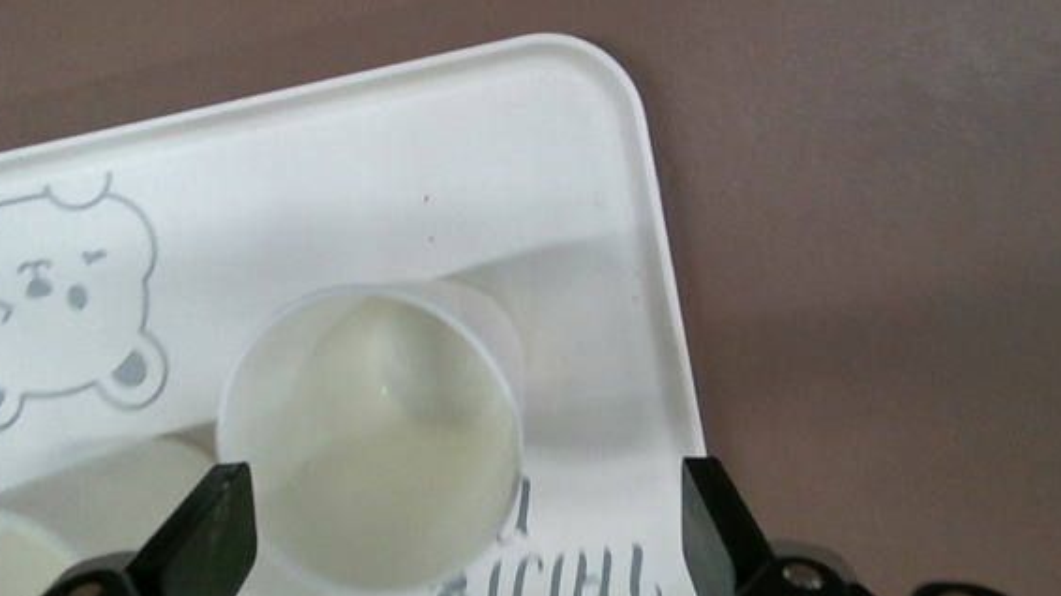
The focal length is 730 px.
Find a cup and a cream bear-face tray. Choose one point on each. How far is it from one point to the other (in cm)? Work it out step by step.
Cup: at (372, 403), depth ≈ 25.1 cm
Cream bear-face tray: at (102, 272), depth ≈ 27.5 cm
Gap in the image plane ≈ 11.6 cm
Depth gap = 27.5 − 25.1 = 2.4 cm
Straight-line distance = √(gap in the image plane² + depth gap²) = √(11.6² + 2.4²) = 11.8 cm
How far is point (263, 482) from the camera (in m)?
0.199
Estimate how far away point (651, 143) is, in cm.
24.6
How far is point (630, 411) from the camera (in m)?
0.247
